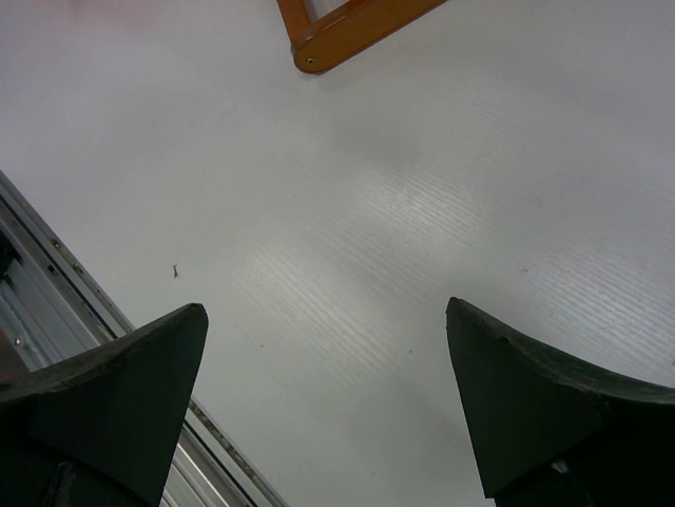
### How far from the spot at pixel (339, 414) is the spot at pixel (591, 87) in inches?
10.8

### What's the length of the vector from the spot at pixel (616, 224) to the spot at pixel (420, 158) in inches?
5.1

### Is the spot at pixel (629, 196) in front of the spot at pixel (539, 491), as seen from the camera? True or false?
False.

